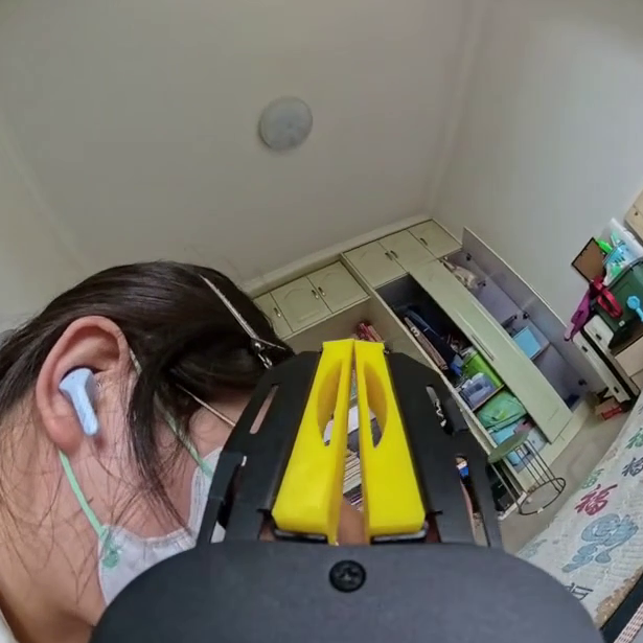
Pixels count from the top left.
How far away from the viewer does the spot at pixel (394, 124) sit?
4.129 metres
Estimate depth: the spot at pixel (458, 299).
5.039 metres
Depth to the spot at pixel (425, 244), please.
5.785 metres
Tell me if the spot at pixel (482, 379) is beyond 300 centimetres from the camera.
Yes
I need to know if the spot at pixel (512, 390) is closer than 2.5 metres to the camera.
No
